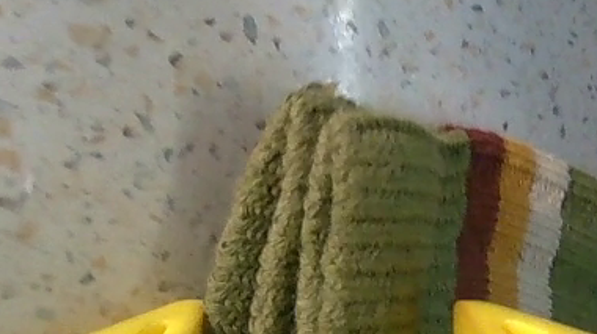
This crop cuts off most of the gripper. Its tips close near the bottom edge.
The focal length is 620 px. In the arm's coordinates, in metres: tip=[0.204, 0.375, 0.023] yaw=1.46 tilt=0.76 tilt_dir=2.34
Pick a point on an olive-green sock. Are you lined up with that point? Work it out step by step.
Olive-green sock: at (369, 209)
Spot straight below the gripper: (333, 333)
Error right in the picture ~ -0.001 m
Error up in the picture ~ 0.019 m
Picture right, in the arm's axes = (cos(yaw), sin(yaw)) = (cos(1.46), sin(1.46)) = (0.111, 0.994)
Picture up, in the arm's axes = (-sin(yaw), cos(yaw)) = (-0.994, 0.111)
Move = error right * picture right + error up * picture up = -0.001 * (0.111, 0.994) + 0.019 * (-0.994, 0.111) = (-0.019, 0.001) m
Target = tip + move = (0.204, 0.375) + (-0.019, 0.001) = (0.185, 0.376) m
Distance to move = sqrt((-0.019)**2 + 0.001**2) = 0.019 m
Lined up (within 0.02 m)? 0.019 < 0.02, so yes
